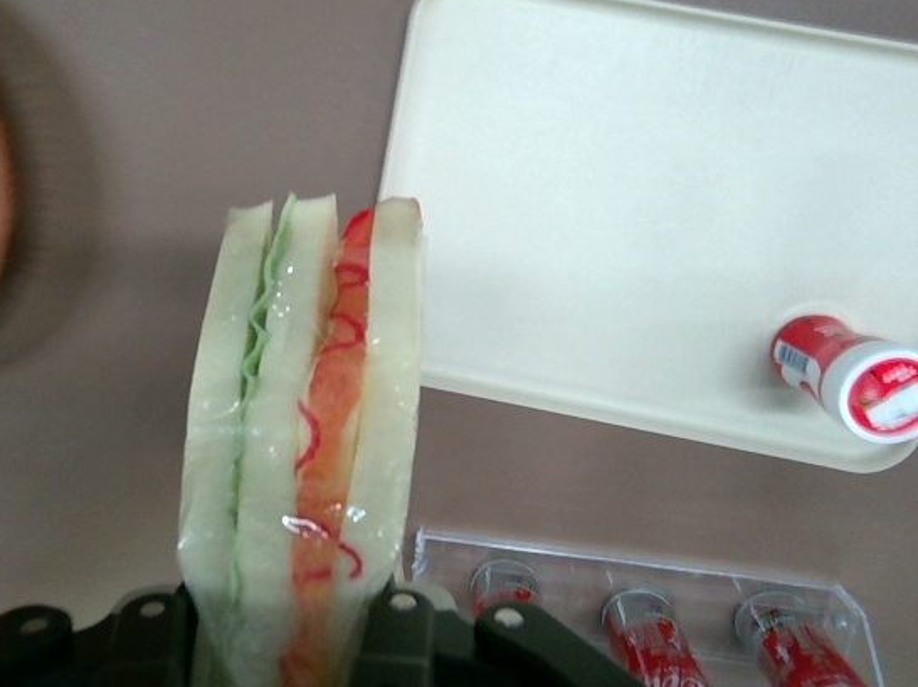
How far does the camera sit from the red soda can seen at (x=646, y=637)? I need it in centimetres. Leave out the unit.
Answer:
44.6
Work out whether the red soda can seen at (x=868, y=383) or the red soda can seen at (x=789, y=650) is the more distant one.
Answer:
red soda can seen at (x=789, y=650)
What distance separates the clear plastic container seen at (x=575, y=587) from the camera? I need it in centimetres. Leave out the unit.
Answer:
48.4
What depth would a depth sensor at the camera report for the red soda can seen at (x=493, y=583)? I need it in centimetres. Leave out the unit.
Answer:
47.9
